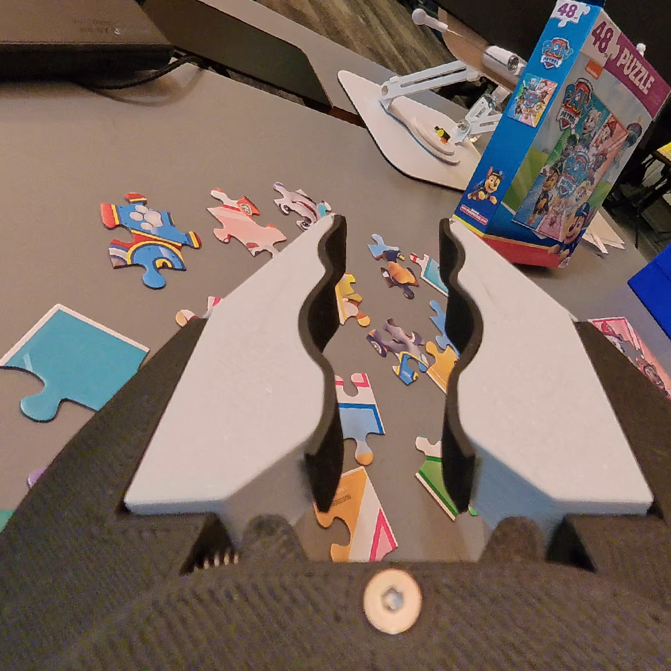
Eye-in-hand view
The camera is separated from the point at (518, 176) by 36 cm.
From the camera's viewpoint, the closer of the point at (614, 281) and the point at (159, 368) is the point at (159, 368).
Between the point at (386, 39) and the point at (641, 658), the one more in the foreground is the point at (641, 658).
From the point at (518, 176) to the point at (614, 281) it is 37 cm.
